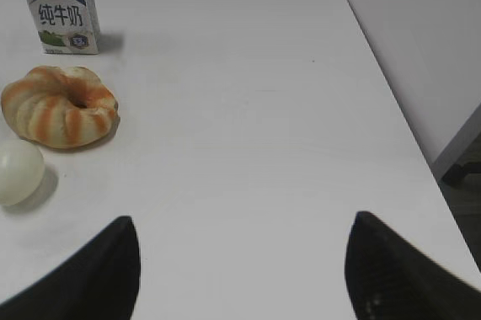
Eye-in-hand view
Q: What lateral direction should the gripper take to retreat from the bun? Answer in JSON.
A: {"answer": "right"}
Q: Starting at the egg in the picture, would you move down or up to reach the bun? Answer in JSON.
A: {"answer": "up"}
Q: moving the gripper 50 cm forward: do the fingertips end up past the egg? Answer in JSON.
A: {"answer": true}
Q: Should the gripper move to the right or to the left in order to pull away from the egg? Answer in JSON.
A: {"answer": "right"}
